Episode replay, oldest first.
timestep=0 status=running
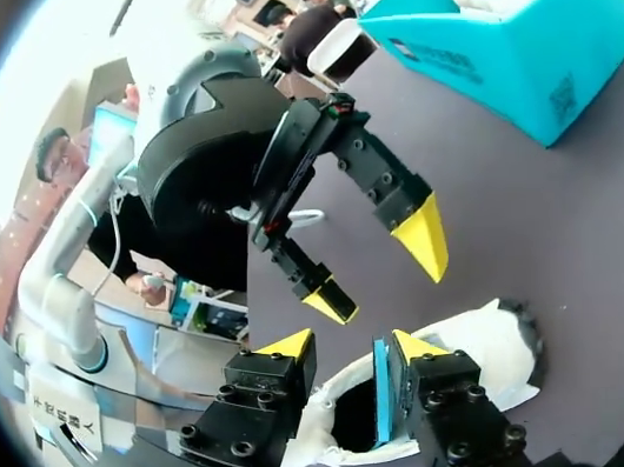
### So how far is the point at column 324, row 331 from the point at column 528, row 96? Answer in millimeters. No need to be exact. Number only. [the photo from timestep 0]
370

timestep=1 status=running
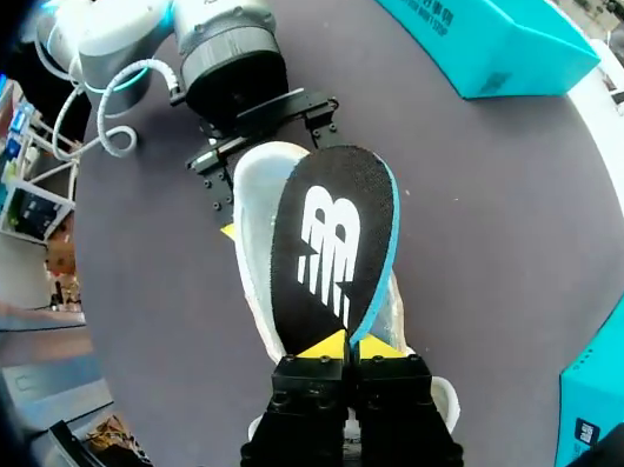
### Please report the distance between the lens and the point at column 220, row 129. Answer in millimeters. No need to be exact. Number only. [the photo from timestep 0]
109

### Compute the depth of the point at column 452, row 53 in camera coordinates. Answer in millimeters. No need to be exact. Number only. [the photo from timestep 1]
216

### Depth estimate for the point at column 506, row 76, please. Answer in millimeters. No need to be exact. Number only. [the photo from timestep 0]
123

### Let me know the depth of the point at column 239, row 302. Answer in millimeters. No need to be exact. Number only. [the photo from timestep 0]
2067

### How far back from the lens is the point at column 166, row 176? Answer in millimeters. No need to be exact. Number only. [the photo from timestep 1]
269

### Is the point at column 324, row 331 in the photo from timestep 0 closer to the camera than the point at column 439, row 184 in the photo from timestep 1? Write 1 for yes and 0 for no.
0

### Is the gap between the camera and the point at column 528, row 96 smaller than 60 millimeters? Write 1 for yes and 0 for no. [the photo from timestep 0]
0

